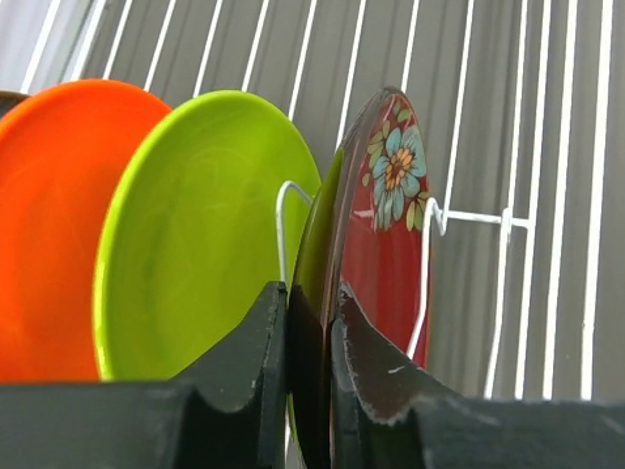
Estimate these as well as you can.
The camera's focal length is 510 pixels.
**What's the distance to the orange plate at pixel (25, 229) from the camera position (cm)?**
17.7

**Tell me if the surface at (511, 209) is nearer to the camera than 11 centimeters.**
no

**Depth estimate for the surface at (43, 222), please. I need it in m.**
0.182

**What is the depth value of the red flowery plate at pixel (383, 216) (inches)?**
7.4

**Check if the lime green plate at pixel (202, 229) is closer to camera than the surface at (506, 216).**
yes

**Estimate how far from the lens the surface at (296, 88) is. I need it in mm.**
307

